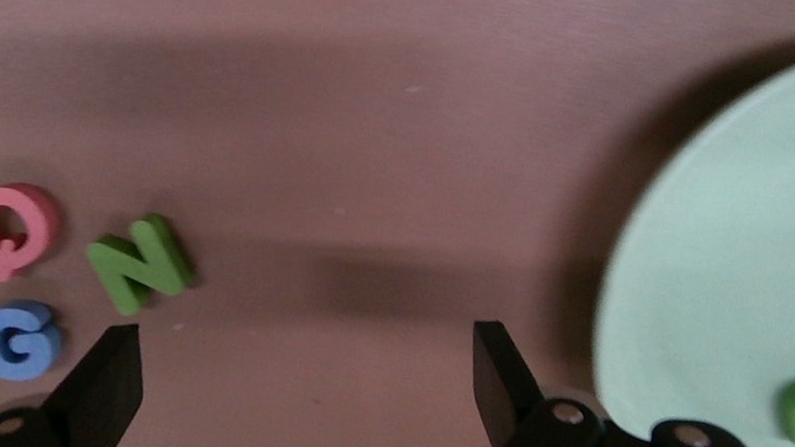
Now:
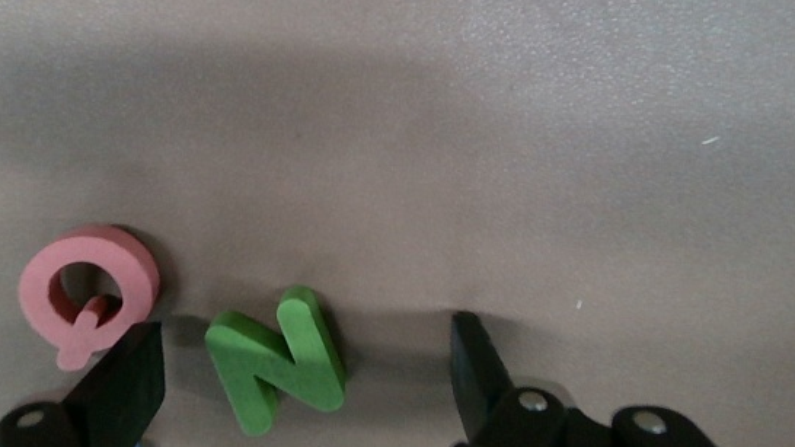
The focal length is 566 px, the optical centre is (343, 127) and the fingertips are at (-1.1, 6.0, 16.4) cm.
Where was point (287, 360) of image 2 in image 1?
[142, 262]
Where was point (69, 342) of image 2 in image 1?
out of view
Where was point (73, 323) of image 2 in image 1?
out of view
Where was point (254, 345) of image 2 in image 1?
[119, 254]
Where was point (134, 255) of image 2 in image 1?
[37, 203]
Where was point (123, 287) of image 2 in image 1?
[29, 223]
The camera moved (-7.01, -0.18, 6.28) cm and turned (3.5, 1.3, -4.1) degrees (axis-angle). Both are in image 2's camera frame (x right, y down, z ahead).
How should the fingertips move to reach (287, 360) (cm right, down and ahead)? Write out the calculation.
Same point in image 1: (142, 262)
Lens distortion: small
Without the rotation = (142, 262) rotated by (-3.5, -1.3, 4.1) degrees = (113, 285)
Shift in x = 113 − 287 = -174 px
Pixels from centre = 113 − 343 = -230 px
Depth = (focal length × move right − pixels from centre × move ahead) ÷ shift = (566 × (-7.01) − (-230) × 6.28) ÷ (-174) = (-3967.66 − (-1444.4)) ÷ (-174) = -2523.26 ÷ (-174) = 14.5 cm
Right of the camera = (x − centre x) × depth ÷ focal length = (287 − 343) × 14.5 ÷ 566 = -1.4 cm
Down from the camera = (y − centre y) × depth ÷ focal length = (360 − 127) × 14.5 ÷ 566 = 6.0 cm
From the fingertips = (right, down, depth) − fingertips = (-1.4, 6.0, 14.5) − (-1.1, 6.0, 16.4) = (-0.3, 0.0, -1.9) cm
Between the fingers? yes
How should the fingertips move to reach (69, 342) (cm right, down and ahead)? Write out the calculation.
Same point in image 1: out of view, so can't triangulate
Depth ≈ 14.7 cm
Right of the camera = (x − centre x) × depth ÷ focal length = (69 − 343) × 14.7 ÷ 566 = -7.1 cm
Down from the camera = (y − centre y) × depth ÷ focal length = (342 − 127) × 14.7 ÷ 566 = 5.6 cm
From the fingertips = (right, down, depth) − fingertips = (-7.1, 5.6, 14.7) − (-1.1, 6.0, 16.4) = (-6.0, -0.4, -1.7) cm
Between the fingers? no
